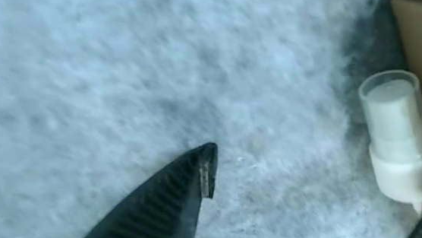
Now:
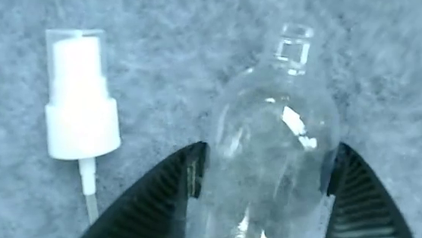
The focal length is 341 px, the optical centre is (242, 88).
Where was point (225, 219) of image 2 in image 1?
out of view
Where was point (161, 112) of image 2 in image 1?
out of view
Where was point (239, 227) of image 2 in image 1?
out of view
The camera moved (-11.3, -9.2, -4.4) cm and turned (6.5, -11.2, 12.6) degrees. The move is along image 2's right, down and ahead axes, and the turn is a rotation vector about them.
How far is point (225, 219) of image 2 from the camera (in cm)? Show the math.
Match in image 1: out of view, so can't triangulate
Depth by eye ≈ 12.4 cm
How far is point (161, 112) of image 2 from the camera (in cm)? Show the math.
Match in image 1: out of view, so can't triangulate
Depth by eye ≈ 12.5 cm
